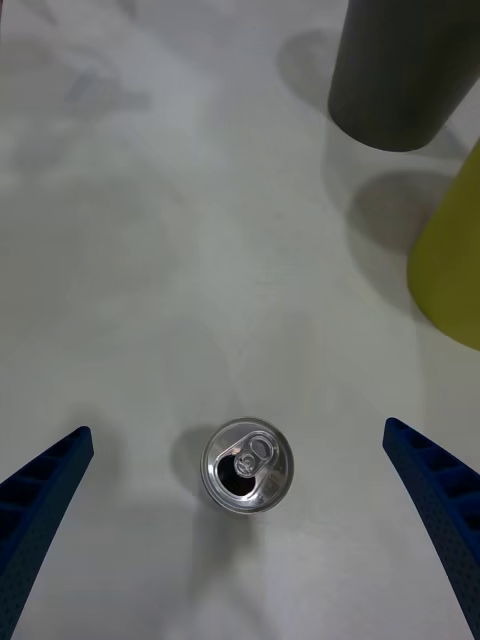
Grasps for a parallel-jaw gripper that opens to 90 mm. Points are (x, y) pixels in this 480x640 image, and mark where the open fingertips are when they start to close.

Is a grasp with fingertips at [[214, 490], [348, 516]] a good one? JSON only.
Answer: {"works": false, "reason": "finger_hits_object"}

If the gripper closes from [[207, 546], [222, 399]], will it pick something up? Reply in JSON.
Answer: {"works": true}

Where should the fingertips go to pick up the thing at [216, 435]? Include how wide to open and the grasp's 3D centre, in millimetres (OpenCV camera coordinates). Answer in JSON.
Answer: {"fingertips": [[204, 423], [282, 519]], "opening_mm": 74, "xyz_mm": [4, 90, 241]}

